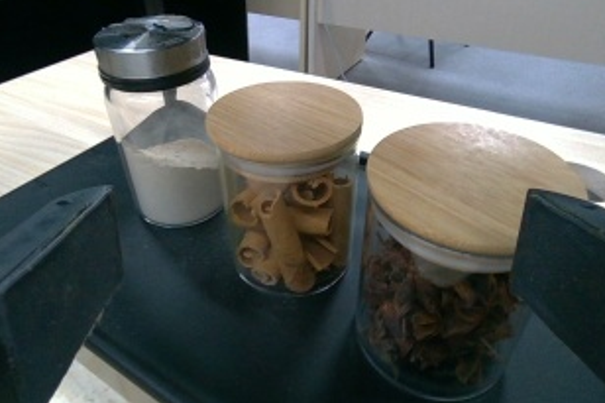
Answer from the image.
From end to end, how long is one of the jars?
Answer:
About 10 centimeters.
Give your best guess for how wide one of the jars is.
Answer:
About 6 centimeters.
